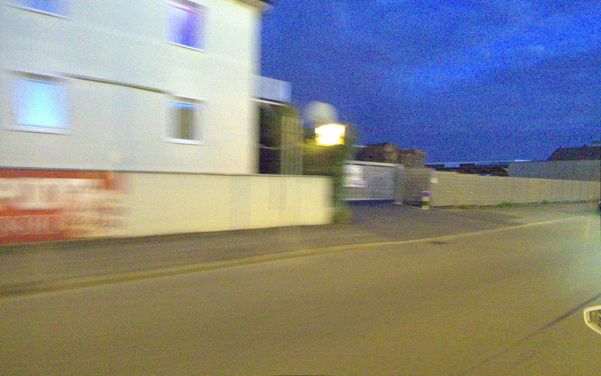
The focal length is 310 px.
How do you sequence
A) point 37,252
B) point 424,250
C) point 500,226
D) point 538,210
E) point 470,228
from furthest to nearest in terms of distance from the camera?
point 538,210 → point 500,226 → point 470,228 → point 424,250 → point 37,252

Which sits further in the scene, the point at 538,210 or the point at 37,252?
the point at 538,210

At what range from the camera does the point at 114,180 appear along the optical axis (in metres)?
6.92

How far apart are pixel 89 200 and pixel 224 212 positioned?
3.05 meters

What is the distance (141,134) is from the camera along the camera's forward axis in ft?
30.5

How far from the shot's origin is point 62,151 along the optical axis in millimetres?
8278

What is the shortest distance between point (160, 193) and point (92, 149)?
2937mm

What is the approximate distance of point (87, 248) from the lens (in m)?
6.52

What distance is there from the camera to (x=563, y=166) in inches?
2130

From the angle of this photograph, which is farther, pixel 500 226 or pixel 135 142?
pixel 500 226

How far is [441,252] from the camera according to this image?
298 inches

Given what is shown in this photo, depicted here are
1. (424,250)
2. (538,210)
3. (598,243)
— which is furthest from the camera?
(538,210)

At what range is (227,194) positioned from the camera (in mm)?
8431

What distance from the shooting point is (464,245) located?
865 cm

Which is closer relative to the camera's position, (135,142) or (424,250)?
(424,250)

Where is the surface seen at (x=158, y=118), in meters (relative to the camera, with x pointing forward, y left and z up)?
(9.52, 4.45, 2.14)

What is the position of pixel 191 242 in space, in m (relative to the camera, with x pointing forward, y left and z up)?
(7.46, 2.69, -1.21)

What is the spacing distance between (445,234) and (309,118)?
5933 mm

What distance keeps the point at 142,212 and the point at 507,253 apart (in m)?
8.78

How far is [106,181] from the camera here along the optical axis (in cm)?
683

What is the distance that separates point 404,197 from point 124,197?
1527 cm

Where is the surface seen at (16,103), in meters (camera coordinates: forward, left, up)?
(7.92, 7.35, 2.14)

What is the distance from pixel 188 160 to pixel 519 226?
44.0 feet
